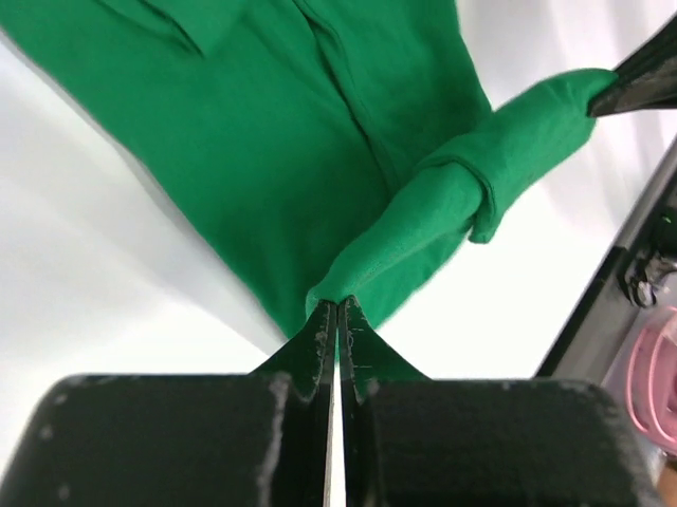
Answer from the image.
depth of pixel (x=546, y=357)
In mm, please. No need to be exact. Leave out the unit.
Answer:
432
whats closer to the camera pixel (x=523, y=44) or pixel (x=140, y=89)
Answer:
pixel (x=140, y=89)
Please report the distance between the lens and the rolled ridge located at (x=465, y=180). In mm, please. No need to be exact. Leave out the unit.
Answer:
194
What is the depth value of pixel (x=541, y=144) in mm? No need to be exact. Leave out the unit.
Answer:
211
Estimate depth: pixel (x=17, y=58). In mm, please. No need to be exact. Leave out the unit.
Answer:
153
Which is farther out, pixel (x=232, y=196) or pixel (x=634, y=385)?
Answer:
pixel (x=634, y=385)
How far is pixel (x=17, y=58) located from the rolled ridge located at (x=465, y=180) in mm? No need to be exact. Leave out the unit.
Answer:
187
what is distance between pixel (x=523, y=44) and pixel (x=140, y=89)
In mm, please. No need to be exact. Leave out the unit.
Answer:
280
